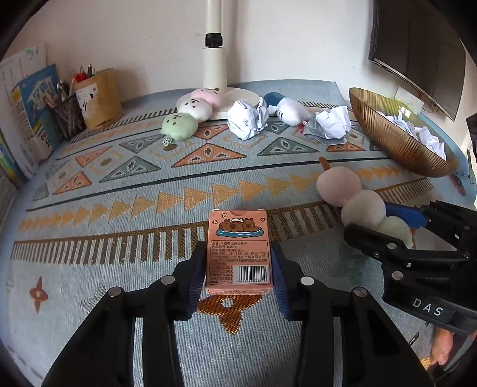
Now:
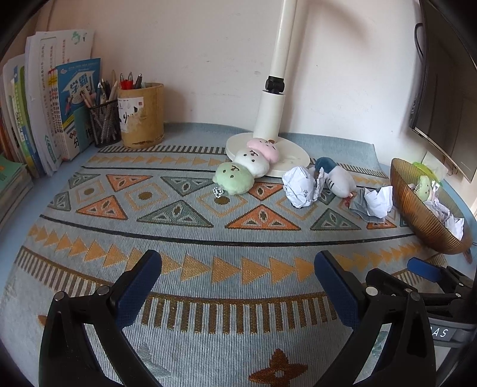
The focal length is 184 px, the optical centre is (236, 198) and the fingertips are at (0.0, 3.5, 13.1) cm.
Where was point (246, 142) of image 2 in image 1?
[190, 95]
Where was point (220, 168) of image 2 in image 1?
[165, 119]
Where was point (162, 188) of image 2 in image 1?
[119, 152]
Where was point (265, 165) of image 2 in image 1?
[207, 109]
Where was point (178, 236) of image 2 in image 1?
[131, 183]
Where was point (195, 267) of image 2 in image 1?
[143, 204]
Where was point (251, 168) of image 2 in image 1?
[193, 113]
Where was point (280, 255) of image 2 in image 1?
[223, 180]
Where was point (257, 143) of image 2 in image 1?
[199, 92]
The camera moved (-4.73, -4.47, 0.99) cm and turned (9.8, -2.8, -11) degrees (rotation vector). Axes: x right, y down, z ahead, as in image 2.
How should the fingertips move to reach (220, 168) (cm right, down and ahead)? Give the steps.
In image 1: (165, 119)
Lens distortion: too large to triangulate
Depth by eye: about 22.9 cm
Right of the camera: about -2.0 cm
Down from the camera: about -3.9 cm
From the fingertips = (right, down, depth) - fingertips = (-2.0, -3.9, 22.9) - (0.0, 3.5, 13.1) = (-2.0, -7.4, 9.8) cm
Between the fingers? no
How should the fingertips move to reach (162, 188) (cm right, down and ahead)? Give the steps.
In image 1: (119, 152)
Lens distortion: too large to triangulate
Depth by eye: about 23.2 cm
Right of the camera: about -10.0 cm
Down from the camera: about -1.4 cm
From the fingertips = (right, down, depth) - fingertips = (-10.0, -1.4, 23.2) - (0.0, 3.5, 13.1) = (-10.0, -4.9, 10.1) cm
Between the fingers? no
